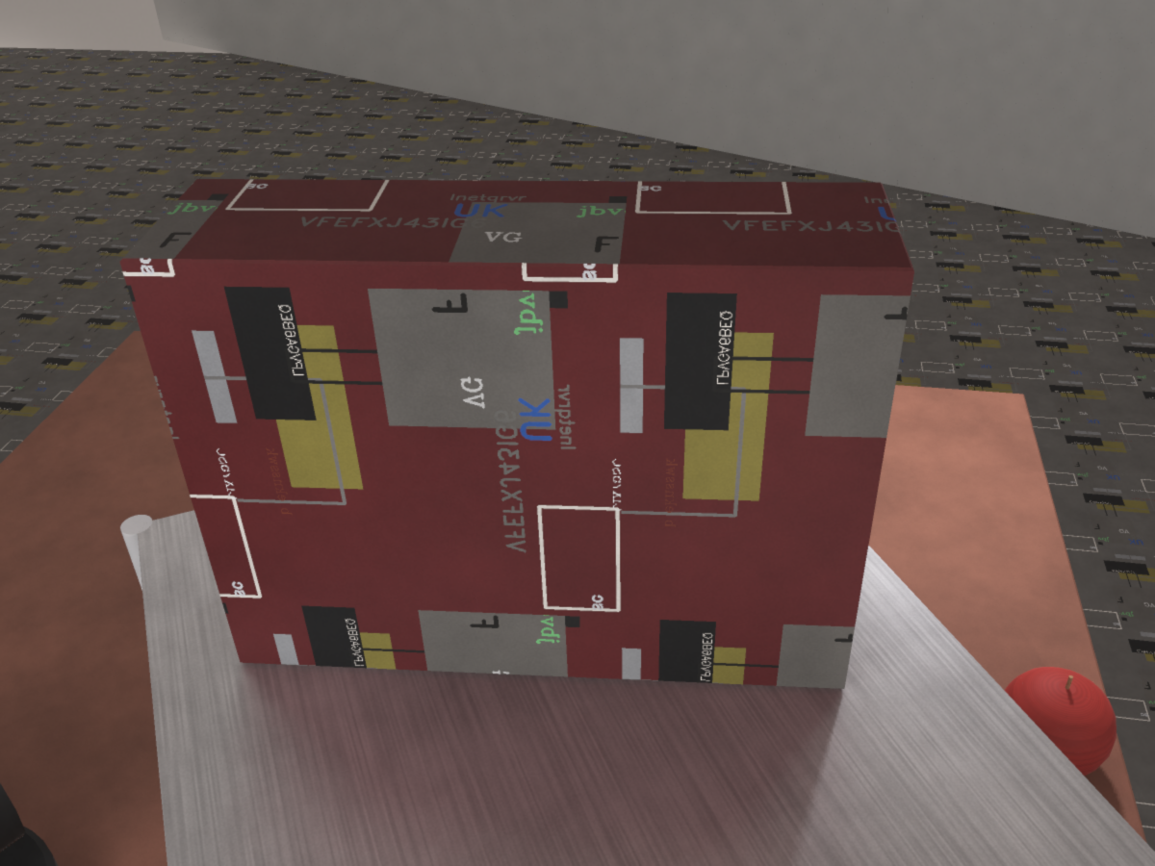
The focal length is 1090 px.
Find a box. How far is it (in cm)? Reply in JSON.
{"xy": [531, 419], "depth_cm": 34.5}
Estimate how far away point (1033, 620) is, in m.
0.825
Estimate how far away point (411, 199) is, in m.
0.354
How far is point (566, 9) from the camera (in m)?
3.779
